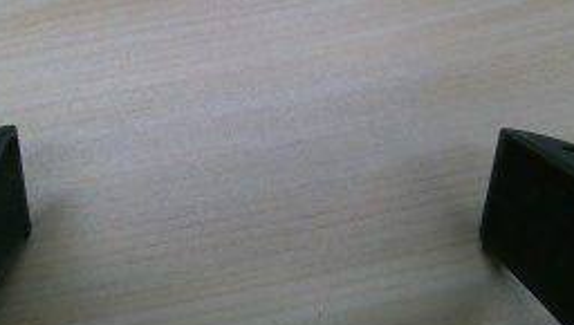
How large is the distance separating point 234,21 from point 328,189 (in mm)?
48

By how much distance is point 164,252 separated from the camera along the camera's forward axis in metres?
0.10

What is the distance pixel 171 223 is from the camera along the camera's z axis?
0.330 ft

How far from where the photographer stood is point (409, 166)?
11.2 cm

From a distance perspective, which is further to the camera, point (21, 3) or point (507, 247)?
point (21, 3)

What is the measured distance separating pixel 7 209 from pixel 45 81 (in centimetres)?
4.3

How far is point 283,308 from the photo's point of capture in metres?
0.10

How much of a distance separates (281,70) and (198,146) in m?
0.03

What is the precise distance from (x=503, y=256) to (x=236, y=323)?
52mm

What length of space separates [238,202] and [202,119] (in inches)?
0.82

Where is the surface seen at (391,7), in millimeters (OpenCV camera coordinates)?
(26, -40, 128)

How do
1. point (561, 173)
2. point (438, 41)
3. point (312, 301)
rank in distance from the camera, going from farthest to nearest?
point (438, 41), point (312, 301), point (561, 173)

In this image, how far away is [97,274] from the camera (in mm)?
95

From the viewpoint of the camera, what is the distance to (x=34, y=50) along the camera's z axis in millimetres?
110

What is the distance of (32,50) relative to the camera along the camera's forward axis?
11.0cm

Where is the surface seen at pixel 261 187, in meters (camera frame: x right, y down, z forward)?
(-0.006, 0.005, 0.106)

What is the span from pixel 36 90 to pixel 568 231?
0.348 feet

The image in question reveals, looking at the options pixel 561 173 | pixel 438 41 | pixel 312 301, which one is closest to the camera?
pixel 561 173

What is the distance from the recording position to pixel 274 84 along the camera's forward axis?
0.377 ft

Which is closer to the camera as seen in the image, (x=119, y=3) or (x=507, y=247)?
(x=507, y=247)

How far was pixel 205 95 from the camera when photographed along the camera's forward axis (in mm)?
111

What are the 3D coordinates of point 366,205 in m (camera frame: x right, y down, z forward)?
(0.016, 0.009, 0.108)
